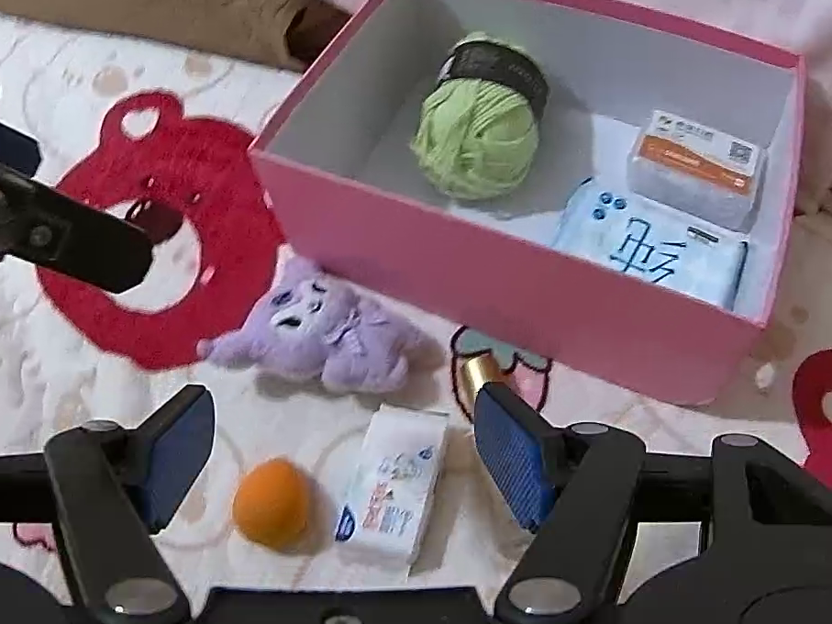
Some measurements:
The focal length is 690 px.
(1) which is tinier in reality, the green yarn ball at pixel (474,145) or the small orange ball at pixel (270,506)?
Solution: the small orange ball
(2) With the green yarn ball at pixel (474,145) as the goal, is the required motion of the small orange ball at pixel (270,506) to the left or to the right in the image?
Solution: right
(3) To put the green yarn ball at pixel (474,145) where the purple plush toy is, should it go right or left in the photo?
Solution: left
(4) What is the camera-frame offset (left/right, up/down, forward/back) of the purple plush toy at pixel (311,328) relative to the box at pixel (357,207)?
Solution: left: 2.5 cm, then down: 6.6 cm, then forward: 2.6 cm
